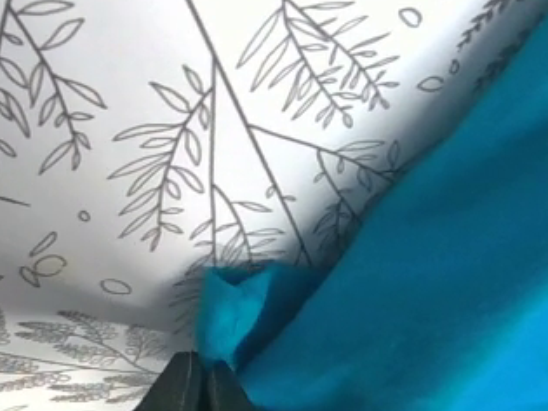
Q: Is the spot at 49,47 or is the spot at 345,208 the farther one from the camera?
A: The spot at 345,208.
Q: closest to cam between the spot at 423,4 and the spot at 213,263?
A: The spot at 423,4.
Q: So how far away from us is the spot at 63,230 in this picture? [cm]
A: ~11.3 cm.
